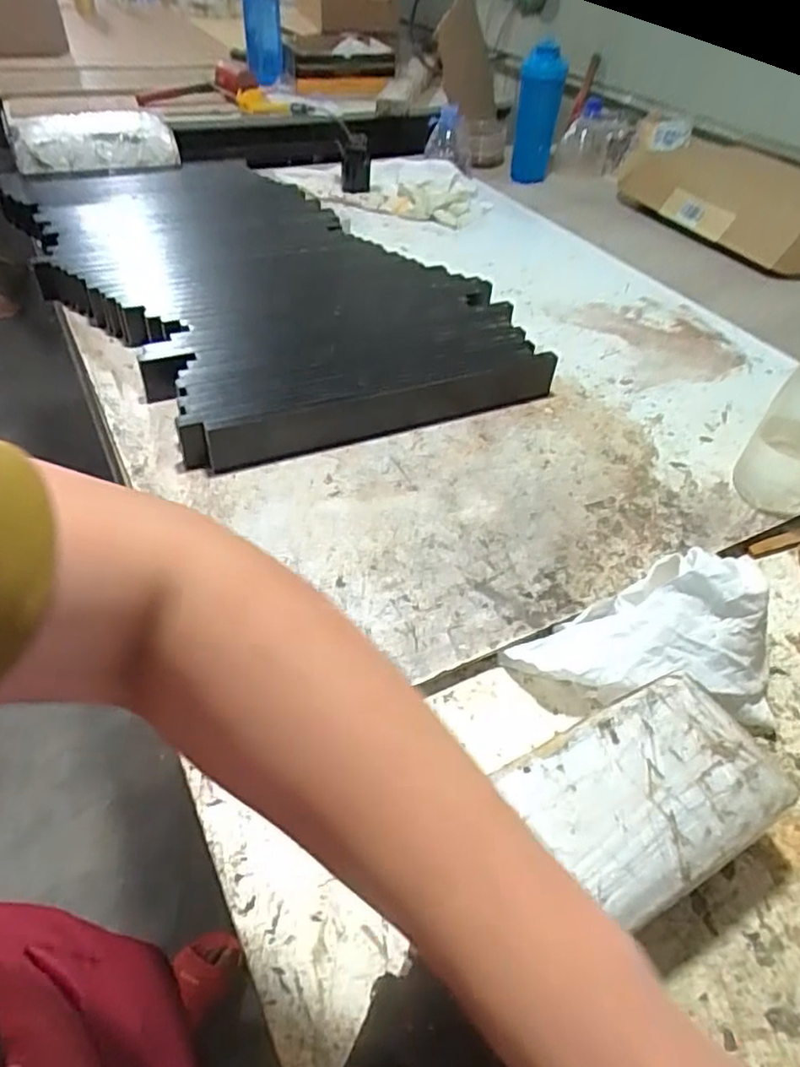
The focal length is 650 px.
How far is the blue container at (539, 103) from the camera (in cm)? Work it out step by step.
Endpoints: (549, 40), (522, 184)
Physical span ≈ 27.5 cm
Span in pixels = sqrt((549 - 522)^2 + (184 - 40)^2) = 147 px
Depth = focal length * physical span / span in pixels = 650 * 27.5 / 147 = 121.6 cm
